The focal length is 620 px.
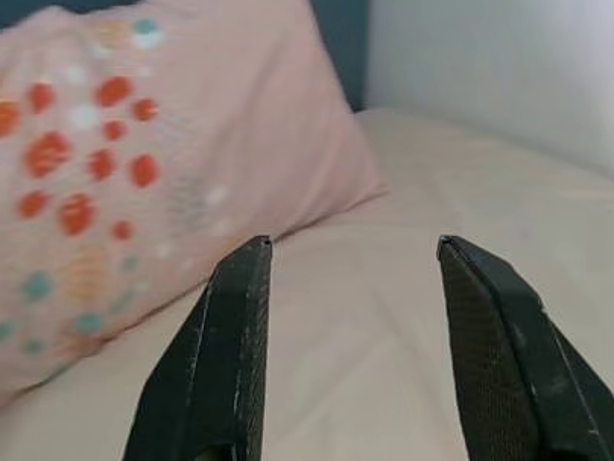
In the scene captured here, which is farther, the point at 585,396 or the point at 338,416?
the point at 338,416

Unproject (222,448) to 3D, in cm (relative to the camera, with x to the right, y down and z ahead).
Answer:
(-0.9, 2.3, 6.8)

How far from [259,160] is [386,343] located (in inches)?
9.94

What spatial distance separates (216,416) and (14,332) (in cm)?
57.6

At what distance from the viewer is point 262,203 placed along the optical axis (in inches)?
28.92

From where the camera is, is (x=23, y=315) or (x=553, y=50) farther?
(x=553, y=50)

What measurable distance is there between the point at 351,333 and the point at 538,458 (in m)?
0.591

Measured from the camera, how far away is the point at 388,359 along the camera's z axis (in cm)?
62.1

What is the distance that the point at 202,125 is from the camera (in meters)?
0.661

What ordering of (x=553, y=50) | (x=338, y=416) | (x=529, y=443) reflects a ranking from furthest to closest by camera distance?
1. (x=553, y=50)
2. (x=338, y=416)
3. (x=529, y=443)

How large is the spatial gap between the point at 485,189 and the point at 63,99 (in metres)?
0.578

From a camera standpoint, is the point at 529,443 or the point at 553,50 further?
the point at 553,50

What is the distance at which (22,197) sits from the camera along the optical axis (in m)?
0.546

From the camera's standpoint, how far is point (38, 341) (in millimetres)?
595

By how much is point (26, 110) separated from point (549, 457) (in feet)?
1.883

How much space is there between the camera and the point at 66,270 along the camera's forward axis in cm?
58.2

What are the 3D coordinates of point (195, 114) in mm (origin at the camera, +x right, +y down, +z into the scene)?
(-122, -126, 656)

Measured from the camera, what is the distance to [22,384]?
0.608 meters

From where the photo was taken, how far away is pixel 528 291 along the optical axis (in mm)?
89

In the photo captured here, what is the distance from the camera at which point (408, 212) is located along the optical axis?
84.1 centimetres

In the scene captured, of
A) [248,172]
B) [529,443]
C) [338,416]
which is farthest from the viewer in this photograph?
[248,172]

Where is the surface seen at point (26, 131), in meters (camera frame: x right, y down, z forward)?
(-0.257, -0.090, 0.548)

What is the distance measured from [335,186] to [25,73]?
0.406 meters
